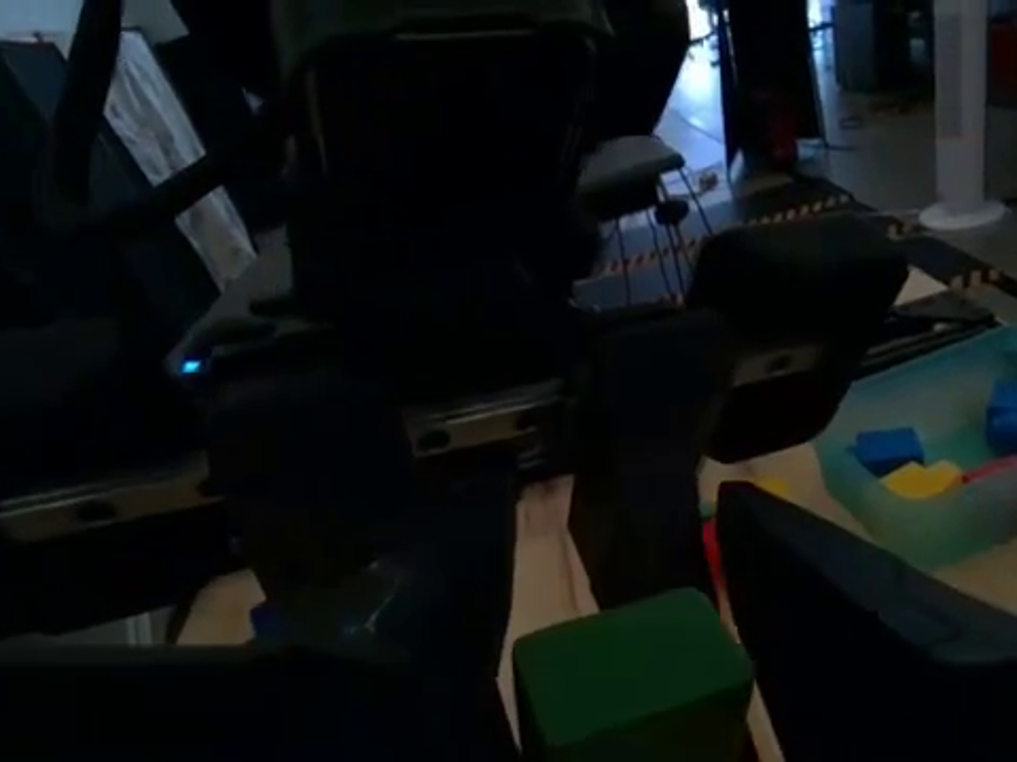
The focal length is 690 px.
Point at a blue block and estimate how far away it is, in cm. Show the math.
Pixel: (886, 447)
Edges: (855, 455), (922, 448)
Size in pixels = √((922 - 855)² + (455 - 448)²) = 67 px
True size ≈ 4.4 cm
Depth = focal length · true size / size in pixels = 690 · 4.4 / 67 = 45.3 cm
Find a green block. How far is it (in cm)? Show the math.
Pixel: (632, 676)
Edges: (515, 675), (751, 675)
Size in pixels = 751 - 515 = 236 px
True size ≈ 2.5 cm
Depth = focal length · true size / size in pixels = 690 · 2.5 / 236 = 7.3 cm
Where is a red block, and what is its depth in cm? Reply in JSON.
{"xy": [1009, 462], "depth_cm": 39.0}
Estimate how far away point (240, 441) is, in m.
0.102
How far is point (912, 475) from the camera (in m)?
0.441
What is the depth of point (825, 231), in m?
0.141
